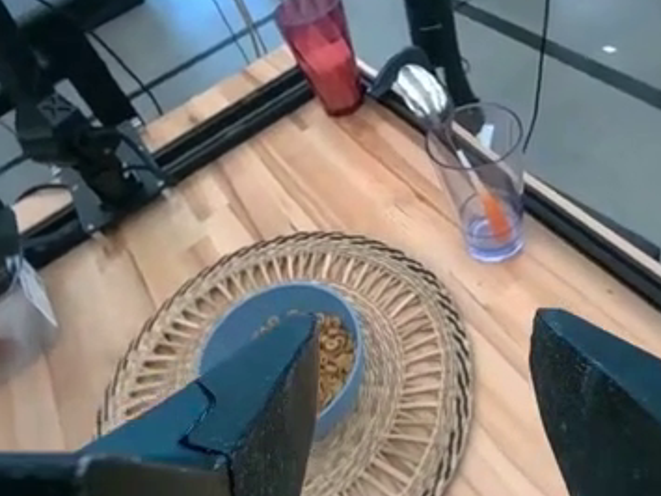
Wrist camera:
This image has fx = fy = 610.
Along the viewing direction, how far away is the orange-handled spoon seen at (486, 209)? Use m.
0.555 metres
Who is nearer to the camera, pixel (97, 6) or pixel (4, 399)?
pixel (4, 399)
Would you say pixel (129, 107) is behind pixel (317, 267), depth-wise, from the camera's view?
yes
